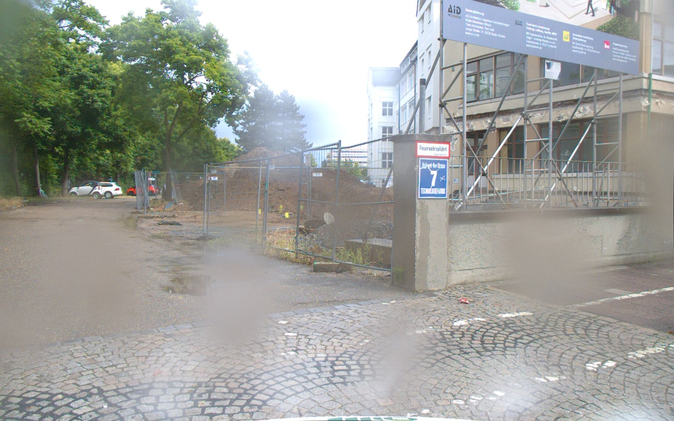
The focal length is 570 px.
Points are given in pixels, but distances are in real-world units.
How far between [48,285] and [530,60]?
8.39 metres

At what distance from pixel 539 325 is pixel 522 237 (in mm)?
2756

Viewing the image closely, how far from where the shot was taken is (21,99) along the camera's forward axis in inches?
1262

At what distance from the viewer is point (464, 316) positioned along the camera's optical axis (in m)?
5.99

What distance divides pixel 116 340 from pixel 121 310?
1085 millimetres

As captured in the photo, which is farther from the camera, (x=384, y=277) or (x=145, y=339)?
(x=384, y=277)

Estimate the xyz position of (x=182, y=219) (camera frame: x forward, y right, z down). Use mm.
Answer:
(22883, -6449, 493)

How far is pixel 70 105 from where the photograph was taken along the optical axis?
34.0 metres

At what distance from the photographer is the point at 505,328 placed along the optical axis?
5737 mm

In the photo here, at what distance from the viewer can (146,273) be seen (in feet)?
29.0

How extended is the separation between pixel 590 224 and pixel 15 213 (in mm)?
24645

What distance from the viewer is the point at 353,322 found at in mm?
5751

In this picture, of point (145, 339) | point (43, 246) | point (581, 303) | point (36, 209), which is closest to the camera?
point (145, 339)

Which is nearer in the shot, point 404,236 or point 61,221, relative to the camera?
point 404,236

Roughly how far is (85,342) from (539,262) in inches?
254

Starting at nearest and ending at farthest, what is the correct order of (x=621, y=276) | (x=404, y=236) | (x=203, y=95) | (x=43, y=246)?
(x=404, y=236), (x=621, y=276), (x=43, y=246), (x=203, y=95)

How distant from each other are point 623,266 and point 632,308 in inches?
120

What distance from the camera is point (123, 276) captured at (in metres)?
8.52

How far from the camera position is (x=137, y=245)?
13209 millimetres

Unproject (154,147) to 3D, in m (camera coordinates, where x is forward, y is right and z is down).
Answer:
(77.58, -25.75, -7.71)

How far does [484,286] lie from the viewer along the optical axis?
305 inches

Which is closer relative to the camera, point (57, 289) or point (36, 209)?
point (57, 289)

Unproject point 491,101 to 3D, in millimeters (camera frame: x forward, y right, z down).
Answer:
(33175, 8749, -5865)
